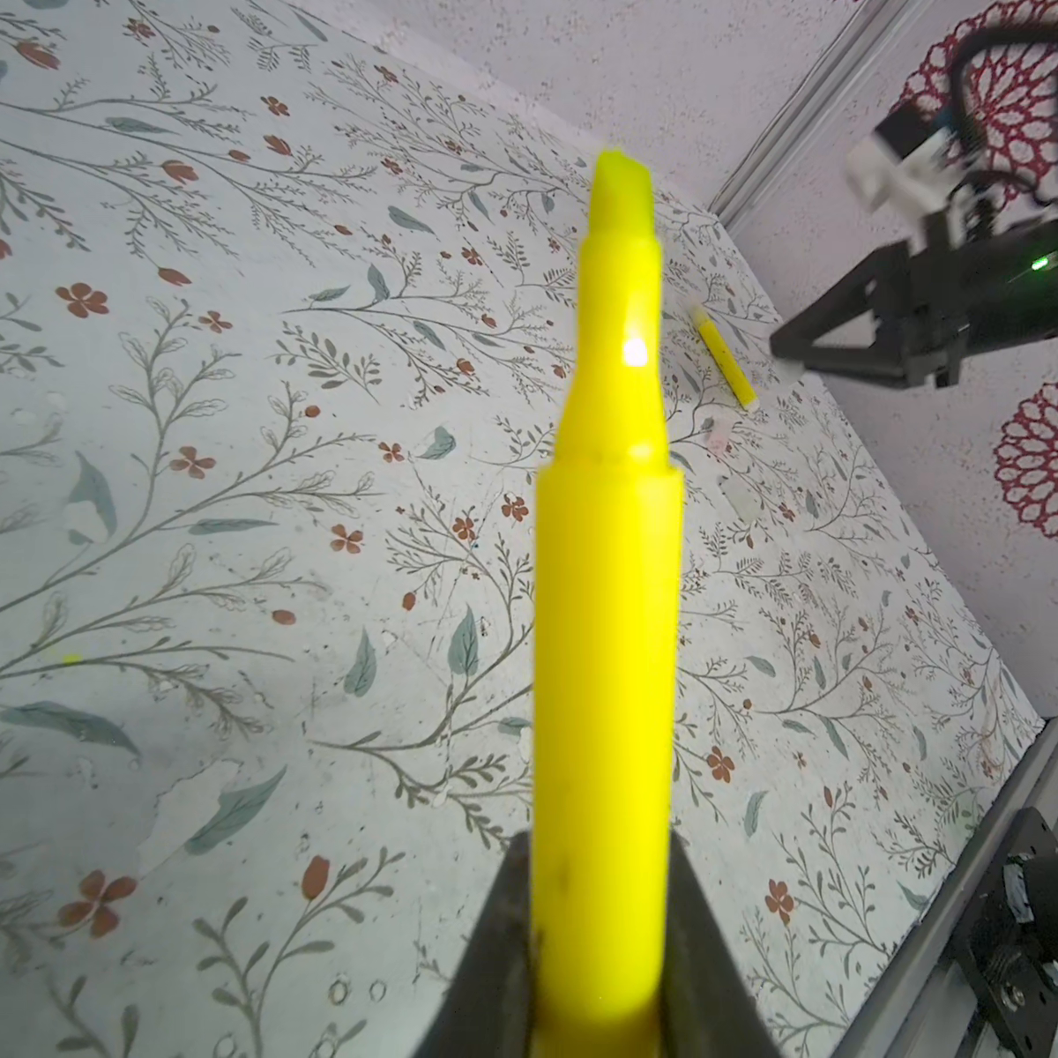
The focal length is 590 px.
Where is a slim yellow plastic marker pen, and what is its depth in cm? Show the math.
Location: (610, 487)
Opposite edges: (534, 603), (677, 608)
Size in the image = √((677 − 534)² + (608 − 603)²) = 143 px
True size ≈ 1.4 cm
Depth = focal length × true size / size in the image = 590 × 1.4 / 143 = 5.8 cm
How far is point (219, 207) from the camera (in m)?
0.307
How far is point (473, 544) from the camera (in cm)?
29.3
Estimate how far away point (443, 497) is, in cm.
29.7
